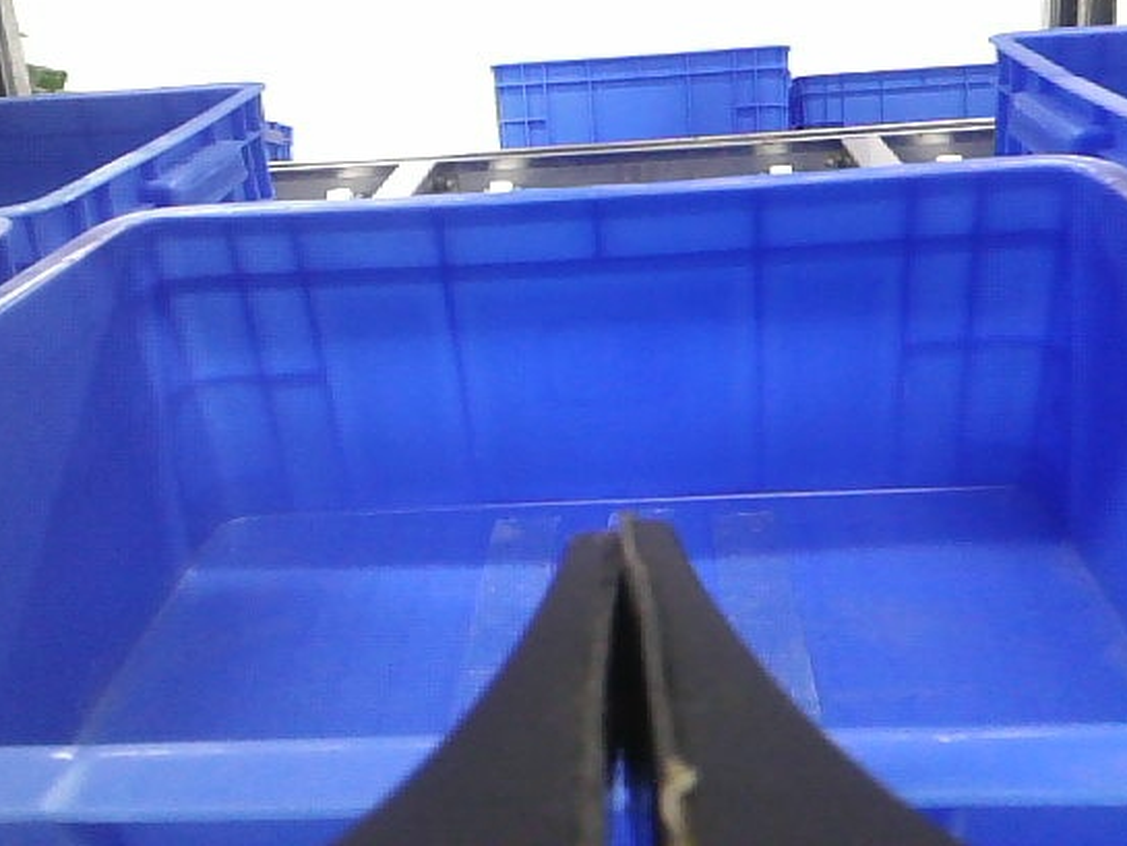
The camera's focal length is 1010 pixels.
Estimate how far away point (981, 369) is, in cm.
44.8
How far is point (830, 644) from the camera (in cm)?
39.1
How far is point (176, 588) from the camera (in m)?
0.446
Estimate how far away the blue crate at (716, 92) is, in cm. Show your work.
Real size ≈ 38.6 cm
Opposite edges: (496, 107), (789, 87)
Size in the image = √((789 - 496)² + (107 - 87)²) = 294 px
Depth = focal length · real size / size in the image = 1010 · 38.6 / 294 = 132.6 cm
